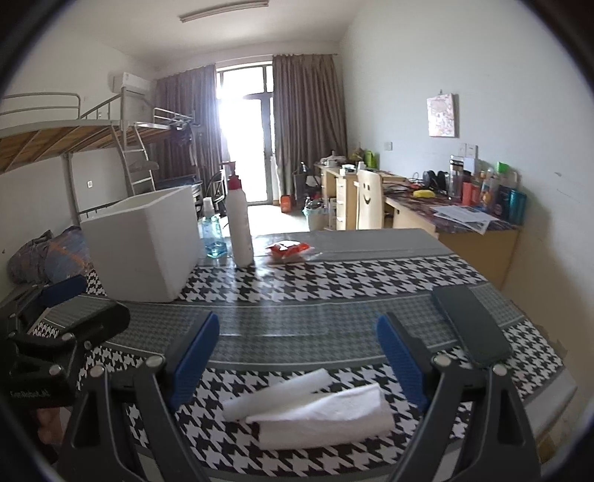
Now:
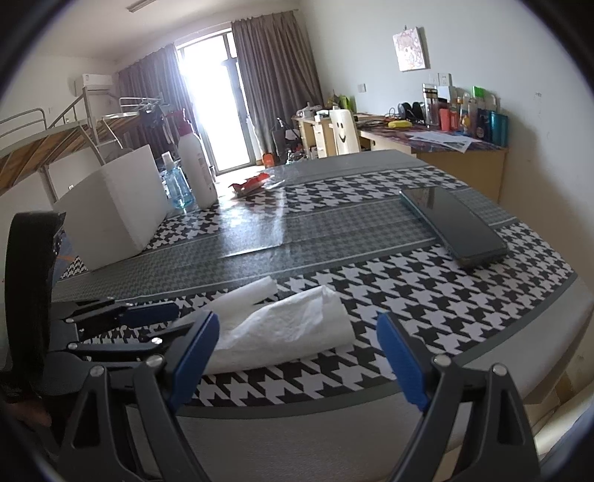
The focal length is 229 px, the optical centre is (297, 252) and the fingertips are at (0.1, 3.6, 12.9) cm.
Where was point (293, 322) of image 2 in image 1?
[352, 407]
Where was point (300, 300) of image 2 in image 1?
[359, 392]
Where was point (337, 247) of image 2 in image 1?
[378, 344]
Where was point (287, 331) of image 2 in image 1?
[347, 413]
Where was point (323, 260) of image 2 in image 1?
[367, 355]
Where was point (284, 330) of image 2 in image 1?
[345, 412]
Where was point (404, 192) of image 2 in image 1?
[434, 290]
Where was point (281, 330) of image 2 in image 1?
[342, 412]
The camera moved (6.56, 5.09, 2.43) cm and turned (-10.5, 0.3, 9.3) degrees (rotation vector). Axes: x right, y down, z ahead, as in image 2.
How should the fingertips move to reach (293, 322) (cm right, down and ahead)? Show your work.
In image 1: (352, 407)
Lens distortion: too large to triangulate
Depth: about 14.2 cm
Right of the camera: about -0.3 cm
Down from the camera: about 4.5 cm
Offset = (right, down, depth) - fingertips = (-0.3, 4.5, 14.2) - (0.1, 3.6, 12.9) = (-0.4, 0.9, 1.3) cm
Between the fingers? maybe
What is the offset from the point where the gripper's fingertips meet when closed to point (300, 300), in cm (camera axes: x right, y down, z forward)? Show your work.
In image 1: (359, 392)
Lens distortion: too large to triangulate
Depth: about 15.0 cm
Right of the camera = (x - centre x) * depth / focal length = (300 - 297) * 15.0 / 229 = 0.2 cm
Down from the camera = (y - centre y) * depth / focal length = (300 - 252) * 15.0 / 229 = 3.1 cm
Offset = (right, down, depth) - fingertips = (0.2, 3.1, 15.0) - (0.1, 3.6, 12.9) = (0.1, -0.5, 2.1) cm
Between the fingers? no
